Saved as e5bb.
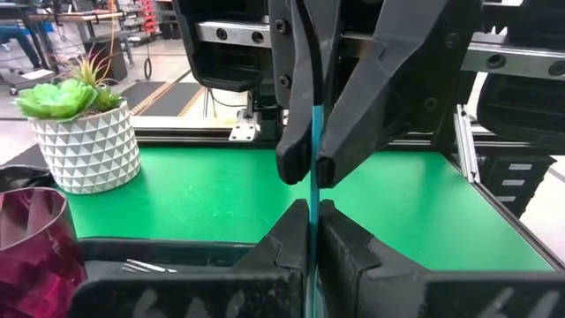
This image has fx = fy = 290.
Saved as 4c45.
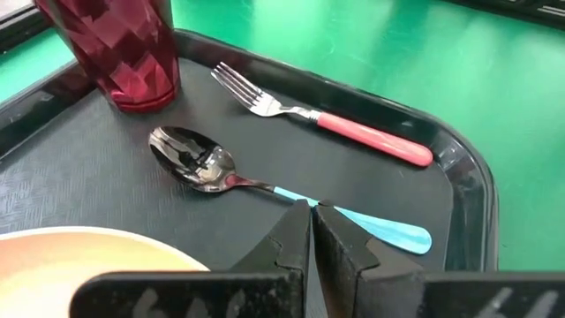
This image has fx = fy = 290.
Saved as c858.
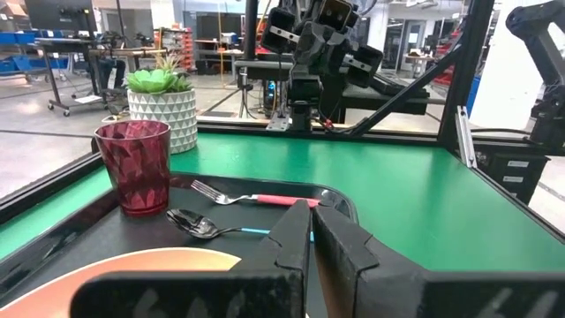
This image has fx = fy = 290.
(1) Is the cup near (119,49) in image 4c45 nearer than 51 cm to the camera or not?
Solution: yes
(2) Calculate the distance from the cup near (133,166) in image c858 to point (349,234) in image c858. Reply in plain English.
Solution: About 38.1 cm apart.
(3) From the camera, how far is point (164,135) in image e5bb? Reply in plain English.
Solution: The camera is 71.8 cm from point (164,135) in image e5bb.
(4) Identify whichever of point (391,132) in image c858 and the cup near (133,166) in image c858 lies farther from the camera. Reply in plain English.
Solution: Point (391,132) in image c858 is deeper.
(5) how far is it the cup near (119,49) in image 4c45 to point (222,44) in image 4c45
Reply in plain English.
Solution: They're about 10.6 cm apart.
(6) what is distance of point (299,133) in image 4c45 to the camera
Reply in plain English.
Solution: Close to 25.2 cm.
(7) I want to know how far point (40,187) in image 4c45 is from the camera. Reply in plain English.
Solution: Close to 20.8 cm.
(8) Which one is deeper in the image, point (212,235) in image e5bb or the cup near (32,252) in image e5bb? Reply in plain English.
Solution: That's point (212,235) in image e5bb.
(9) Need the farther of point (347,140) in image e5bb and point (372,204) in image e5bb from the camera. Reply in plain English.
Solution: My answer is point (372,204) in image e5bb.
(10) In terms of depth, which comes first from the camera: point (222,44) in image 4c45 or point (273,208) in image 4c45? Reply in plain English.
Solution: That's point (273,208) in image 4c45.
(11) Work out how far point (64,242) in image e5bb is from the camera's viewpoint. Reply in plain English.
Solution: The depth is 28.0 cm.
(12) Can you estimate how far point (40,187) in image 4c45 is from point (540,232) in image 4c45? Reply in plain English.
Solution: That's roughly 37.4 cm.
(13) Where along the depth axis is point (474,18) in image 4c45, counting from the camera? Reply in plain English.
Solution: Roughly 41.7 cm from the viewpoint.
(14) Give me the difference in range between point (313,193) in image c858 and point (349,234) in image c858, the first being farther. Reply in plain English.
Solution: Around 38.7 cm, I think.
